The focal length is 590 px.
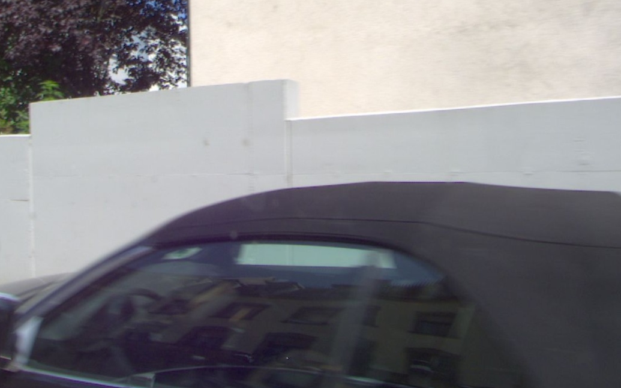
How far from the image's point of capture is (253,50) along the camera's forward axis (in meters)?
7.01

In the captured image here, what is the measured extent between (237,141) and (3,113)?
3.73m

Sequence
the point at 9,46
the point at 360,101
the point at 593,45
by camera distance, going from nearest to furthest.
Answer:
the point at 593,45 → the point at 360,101 → the point at 9,46

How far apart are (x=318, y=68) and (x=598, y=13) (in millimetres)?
2736

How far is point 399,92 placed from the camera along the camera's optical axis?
6624 millimetres

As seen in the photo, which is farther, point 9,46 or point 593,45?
point 9,46

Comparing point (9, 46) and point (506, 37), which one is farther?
point (9, 46)

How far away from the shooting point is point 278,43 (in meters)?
6.92

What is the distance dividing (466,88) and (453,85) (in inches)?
5.4

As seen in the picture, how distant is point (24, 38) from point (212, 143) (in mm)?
4166

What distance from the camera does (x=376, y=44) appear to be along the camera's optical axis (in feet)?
21.8

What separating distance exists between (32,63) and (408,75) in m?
5.10

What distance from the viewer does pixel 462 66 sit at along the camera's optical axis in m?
6.43

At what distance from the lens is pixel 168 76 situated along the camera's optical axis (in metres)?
11.9

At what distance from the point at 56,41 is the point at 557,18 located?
624cm

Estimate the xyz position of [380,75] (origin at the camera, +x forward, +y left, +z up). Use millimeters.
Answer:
(6653, -738, 1256)

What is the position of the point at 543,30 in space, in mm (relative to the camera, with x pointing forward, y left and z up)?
(6224, -2255, 1550)

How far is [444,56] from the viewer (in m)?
6.47

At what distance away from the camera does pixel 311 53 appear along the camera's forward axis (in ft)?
22.5

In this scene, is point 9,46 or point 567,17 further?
point 9,46

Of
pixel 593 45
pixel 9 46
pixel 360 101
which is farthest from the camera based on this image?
pixel 9 46

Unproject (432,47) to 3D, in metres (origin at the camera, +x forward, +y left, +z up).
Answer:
(6.51, -1.26, 1.49)

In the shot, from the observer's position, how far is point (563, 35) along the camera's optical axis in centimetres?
619
